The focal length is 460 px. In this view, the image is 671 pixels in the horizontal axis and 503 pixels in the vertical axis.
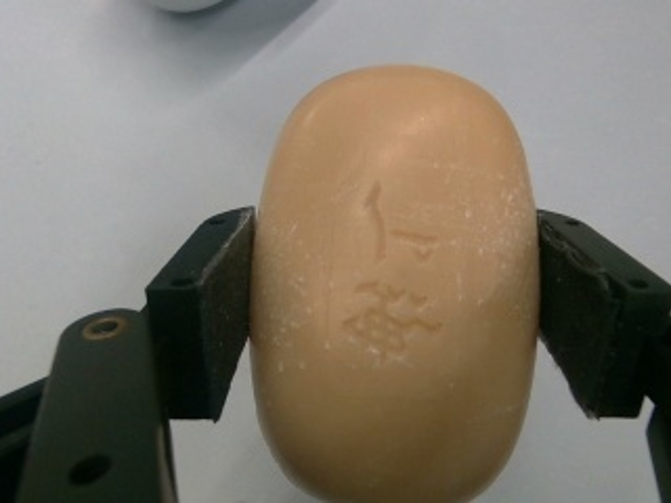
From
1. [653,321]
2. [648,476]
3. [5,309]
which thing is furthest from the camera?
[5,309]

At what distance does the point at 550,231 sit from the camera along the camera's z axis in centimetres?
9.5

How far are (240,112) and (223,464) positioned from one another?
0.500 ft

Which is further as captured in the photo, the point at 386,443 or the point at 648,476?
the point at 648,476

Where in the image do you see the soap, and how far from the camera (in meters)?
(393, 283), 0.081 meters

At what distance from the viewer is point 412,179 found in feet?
0.28

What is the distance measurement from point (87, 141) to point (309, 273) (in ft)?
0.60

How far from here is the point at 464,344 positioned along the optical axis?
0.262 feet

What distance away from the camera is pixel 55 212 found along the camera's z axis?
0.683ft

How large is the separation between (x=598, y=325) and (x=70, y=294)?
196mm

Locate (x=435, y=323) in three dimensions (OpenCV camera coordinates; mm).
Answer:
(18, 13, 80)

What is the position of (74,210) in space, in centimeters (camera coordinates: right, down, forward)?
(-11.6, -1.8, 20.8)

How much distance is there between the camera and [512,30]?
8.71 inches

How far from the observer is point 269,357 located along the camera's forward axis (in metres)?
0.09

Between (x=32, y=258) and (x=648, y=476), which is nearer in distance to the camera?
(x=648, y=476)

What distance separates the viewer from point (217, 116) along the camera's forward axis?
0.22m

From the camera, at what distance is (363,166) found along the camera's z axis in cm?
8.7

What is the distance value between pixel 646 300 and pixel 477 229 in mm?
30
